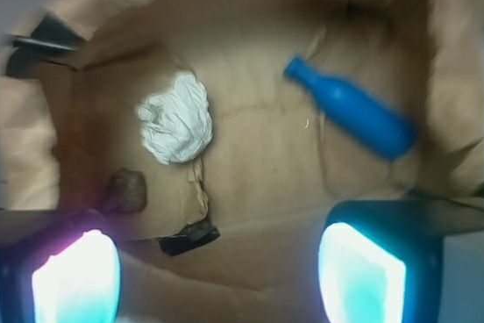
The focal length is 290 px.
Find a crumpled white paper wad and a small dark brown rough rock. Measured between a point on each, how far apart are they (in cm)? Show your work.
Crumpled white paper wad: pixel (174, 119), depth ~ 19.8 cm
Small dark brown rough rock: pixel (125, 190), depth ~ 22.8 cm
Difference in the image plane ~ 6.9 cm
Depth difference = 22.8 - 19.8 = 3.0 cm
Distance = sqrt(difference in the image plane**2 + depth difference**2) = sqrt(6.9**2 + 3.0**2) = 7.5 cm
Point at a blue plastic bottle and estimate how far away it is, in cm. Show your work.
Location: (351, 108)
Edge pixels: (286, 66), (410, 148)
Apparent size = sqrt((410 - 286)**2 + (148 - 66)**2) = 149 px
Actual size ~ 10.8 cm
Distance from the camera = focal length * actual size / apparent size = 290 * 10.8 / 149 = 21.0 cm
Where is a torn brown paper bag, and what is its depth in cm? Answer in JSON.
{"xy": [257, 167], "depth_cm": 23.9}
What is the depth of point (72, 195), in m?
0.221
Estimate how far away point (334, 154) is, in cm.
23.2
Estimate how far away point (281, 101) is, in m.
0.238
